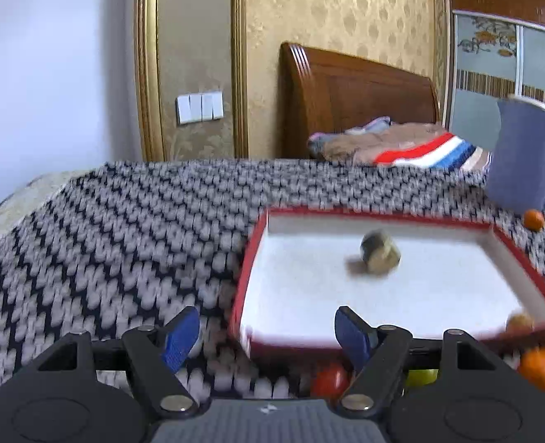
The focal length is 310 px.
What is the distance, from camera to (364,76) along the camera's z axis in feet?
4.997

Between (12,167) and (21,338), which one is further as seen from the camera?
(12,167)

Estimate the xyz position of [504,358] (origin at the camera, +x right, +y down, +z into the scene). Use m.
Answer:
(0.209, 0.119, 0.197)

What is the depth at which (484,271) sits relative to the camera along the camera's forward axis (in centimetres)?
30.9

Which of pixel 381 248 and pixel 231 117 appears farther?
pixel 231 117

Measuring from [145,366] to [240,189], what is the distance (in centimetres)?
46.5

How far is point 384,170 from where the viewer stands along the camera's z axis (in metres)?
0.627

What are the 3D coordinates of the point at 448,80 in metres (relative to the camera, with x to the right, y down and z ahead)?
(1.843, -1.503, 2.624)

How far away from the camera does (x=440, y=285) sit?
290mm

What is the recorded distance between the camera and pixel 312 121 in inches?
49.33

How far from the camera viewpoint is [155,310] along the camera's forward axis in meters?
0.262

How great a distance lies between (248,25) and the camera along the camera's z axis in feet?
3.398

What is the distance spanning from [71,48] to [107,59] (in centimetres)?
13.4

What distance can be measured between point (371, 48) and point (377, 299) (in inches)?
72.52

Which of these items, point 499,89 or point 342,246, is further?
point 499,89

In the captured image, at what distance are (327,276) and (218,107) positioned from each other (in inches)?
35.00

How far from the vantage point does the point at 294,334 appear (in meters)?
0.239

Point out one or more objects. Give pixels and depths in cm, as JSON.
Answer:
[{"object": "blue jug", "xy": [527, 152], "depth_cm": 44.2}, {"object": "small orange", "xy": [533, 220], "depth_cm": 40.9}, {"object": "wooden headboard", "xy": [353, 95], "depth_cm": 145.6}, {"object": "red-walled white box", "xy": [530, 277], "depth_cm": 26.2}, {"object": "red fruit", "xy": [328, 380], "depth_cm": 17.8}, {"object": "brownish round fruit", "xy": [380, 251], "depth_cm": 29.4}]
